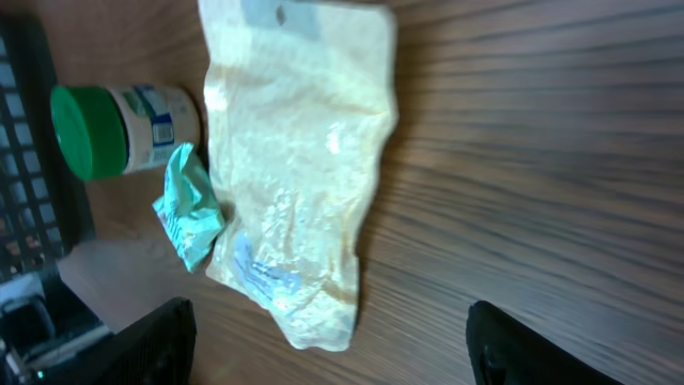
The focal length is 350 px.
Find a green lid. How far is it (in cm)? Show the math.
Pixel: (87, 118)
Opposite edges: (82, 87), (97, 178)
Apparent size = √((97 - 82)² + (178 - 87)²) = 92 px
Actual size ≈ 6.1 cm
Depth = focal length × actual size / apparent size = 350 × 6.1 / 92 = 23.2 cm
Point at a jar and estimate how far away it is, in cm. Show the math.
Pixel: (122, 124)
Opposite edges: (125, 87), (125, 173)
Apparent size = 173 - 87 = 86 px
Actual size ≈ 6.2 cm
Depth = focal length × actual size / apparent size = 350 × 6.2 / 86 = 25.2 cm
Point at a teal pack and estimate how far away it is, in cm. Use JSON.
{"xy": [186, 208], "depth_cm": 27.2}
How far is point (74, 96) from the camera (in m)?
0.222
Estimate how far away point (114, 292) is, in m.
0.551
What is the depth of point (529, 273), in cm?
16.2
